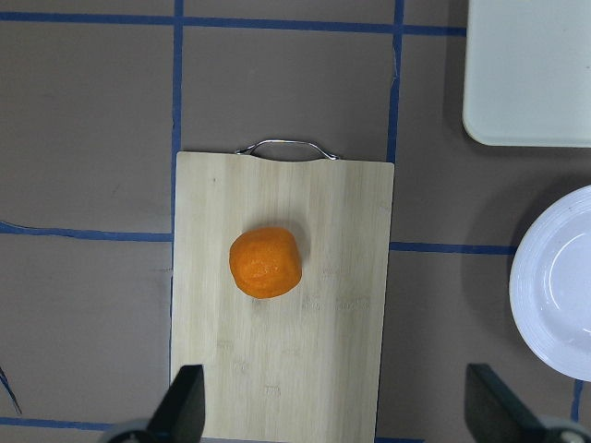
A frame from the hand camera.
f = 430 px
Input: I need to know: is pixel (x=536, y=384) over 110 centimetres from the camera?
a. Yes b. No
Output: b. No
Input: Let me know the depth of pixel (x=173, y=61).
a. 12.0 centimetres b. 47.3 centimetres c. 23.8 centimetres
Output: b. 47.3 centimetres
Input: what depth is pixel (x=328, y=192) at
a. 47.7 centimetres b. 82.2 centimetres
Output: a. 47.7 centimetres
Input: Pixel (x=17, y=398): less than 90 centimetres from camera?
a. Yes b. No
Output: a. Yes
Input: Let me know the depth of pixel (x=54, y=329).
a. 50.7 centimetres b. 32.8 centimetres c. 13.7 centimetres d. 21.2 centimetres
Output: a. 50.7 centimetres
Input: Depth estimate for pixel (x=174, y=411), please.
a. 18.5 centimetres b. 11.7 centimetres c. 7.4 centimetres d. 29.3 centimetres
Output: b. 11.7 centimetres
